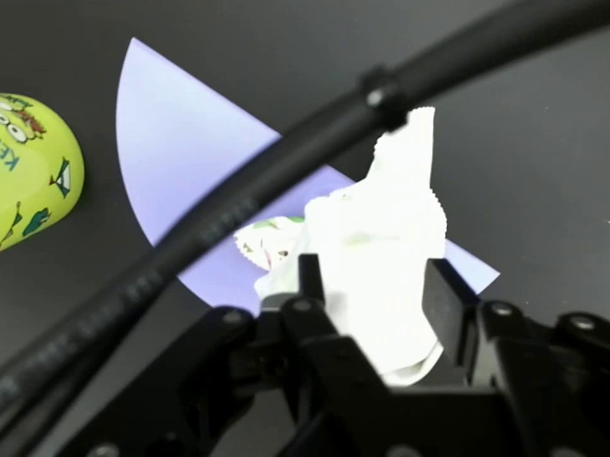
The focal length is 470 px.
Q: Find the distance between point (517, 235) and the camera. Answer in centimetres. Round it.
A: 29 centimetres
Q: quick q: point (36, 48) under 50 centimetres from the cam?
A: Yes
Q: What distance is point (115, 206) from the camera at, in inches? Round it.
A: 12 inches
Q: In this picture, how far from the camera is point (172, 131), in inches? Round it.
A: 11 inches
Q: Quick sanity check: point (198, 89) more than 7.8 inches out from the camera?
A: Yes
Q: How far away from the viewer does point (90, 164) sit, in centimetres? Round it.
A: 29 centimetres
